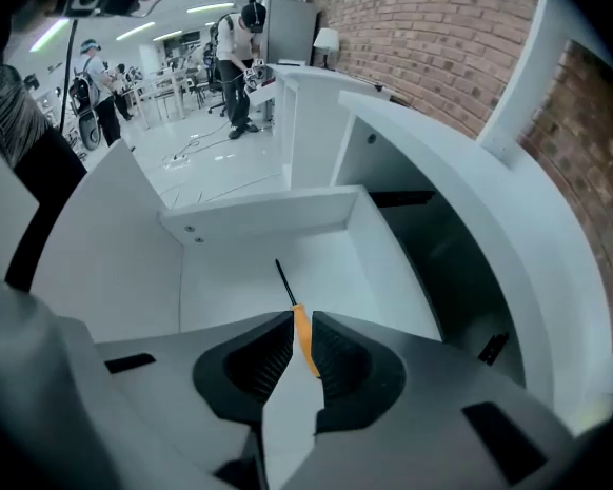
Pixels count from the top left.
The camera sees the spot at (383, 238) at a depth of 21cm.
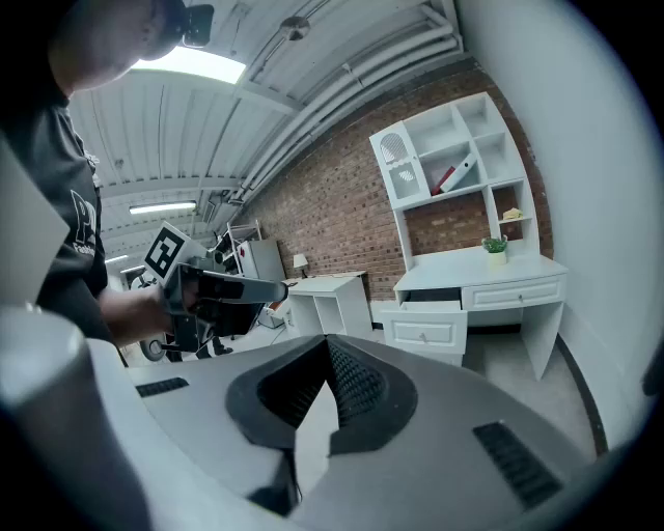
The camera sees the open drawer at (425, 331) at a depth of 59cm.
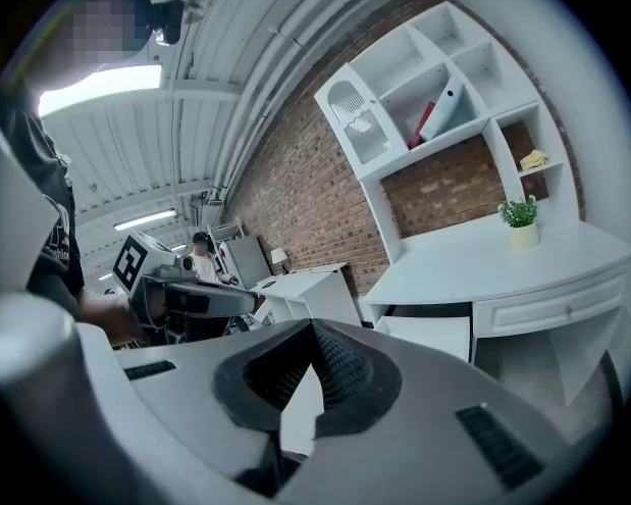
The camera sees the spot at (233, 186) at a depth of 267cm.
